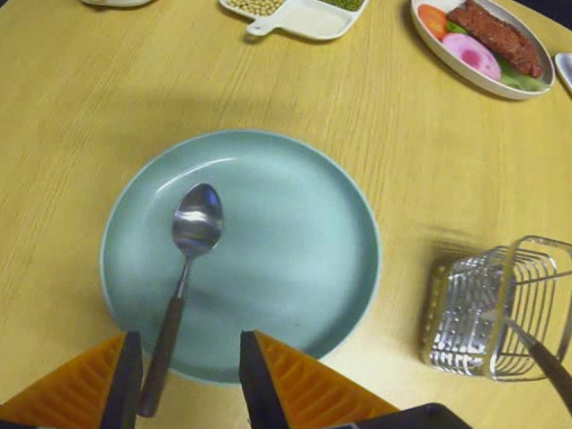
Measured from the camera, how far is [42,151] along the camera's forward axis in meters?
0.291

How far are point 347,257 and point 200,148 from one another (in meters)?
0.145

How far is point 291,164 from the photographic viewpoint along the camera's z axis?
0.287m

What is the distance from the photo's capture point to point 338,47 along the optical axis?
35.5 cm

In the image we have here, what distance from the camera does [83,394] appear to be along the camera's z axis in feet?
0.285

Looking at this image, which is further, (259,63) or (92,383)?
(259,63)

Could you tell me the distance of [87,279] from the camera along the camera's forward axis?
256 mm

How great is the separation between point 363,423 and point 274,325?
179mm

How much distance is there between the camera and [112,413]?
0.080 meters

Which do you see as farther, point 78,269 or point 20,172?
point 20,172

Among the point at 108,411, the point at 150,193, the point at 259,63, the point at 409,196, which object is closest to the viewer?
the point at 108,411

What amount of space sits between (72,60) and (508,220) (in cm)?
49.6

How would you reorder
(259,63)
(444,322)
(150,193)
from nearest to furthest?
(444,322) → (150,193) → (259,63)

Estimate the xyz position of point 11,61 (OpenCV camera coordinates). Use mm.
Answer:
(-339, -230, 338)

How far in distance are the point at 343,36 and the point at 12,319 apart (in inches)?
18.08

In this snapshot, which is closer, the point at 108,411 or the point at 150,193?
the point at 108,411

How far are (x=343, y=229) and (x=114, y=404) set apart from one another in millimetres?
218

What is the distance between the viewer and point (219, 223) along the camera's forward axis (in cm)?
27.0

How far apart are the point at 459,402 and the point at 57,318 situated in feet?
1.111

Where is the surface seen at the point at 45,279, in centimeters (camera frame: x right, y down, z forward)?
(-19.2, 6.5, 25.1)

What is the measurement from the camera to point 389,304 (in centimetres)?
26.9

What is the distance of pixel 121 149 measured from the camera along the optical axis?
0.297 metres

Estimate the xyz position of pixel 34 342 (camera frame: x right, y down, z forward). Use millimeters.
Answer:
(-195, 126, 232)
